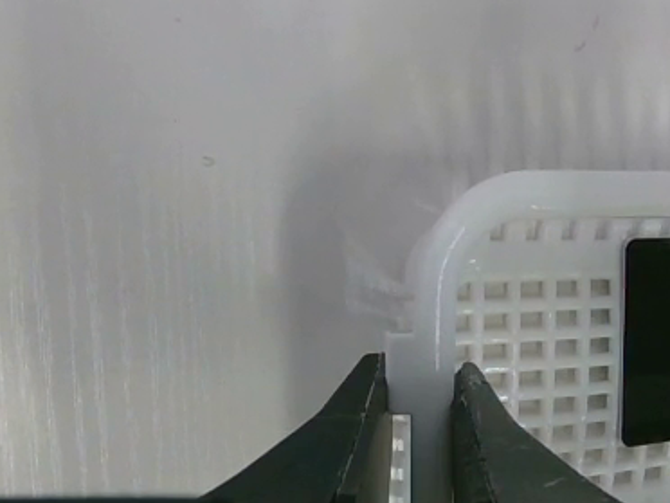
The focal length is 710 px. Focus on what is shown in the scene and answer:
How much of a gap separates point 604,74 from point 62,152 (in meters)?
0.122

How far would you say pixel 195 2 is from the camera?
0.472 feet

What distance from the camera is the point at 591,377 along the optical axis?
17.1 cm

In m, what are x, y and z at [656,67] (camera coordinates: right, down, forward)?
(0.081, -0.046, 0.171)

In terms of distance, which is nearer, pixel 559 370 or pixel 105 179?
pixel 105 179

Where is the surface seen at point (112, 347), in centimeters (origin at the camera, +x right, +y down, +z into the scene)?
(-4.4, 1.9, 14.4)

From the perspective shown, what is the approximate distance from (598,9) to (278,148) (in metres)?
0.085

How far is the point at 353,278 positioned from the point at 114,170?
5.3cm

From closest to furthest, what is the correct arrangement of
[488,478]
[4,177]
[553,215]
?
[488,478] < [4,177] < [553,215]

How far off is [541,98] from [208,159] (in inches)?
3.06

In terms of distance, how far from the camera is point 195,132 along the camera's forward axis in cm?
14.5

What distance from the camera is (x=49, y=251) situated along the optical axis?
5.53 inches

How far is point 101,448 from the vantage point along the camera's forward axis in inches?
5.71

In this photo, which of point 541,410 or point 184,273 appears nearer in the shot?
point 184,273

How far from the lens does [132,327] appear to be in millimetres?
145

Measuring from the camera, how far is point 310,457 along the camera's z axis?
0.091 meters

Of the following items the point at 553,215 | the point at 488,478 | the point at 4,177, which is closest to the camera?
the point at 488,478

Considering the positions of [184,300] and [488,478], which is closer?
[488,478]

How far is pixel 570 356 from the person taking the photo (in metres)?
0.168

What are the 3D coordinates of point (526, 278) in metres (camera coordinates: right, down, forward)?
(0.046, 0.006, 0.164)

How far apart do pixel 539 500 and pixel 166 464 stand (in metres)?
0.095

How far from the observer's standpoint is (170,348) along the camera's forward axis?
0.147 m

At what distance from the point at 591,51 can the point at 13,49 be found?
0.407ft
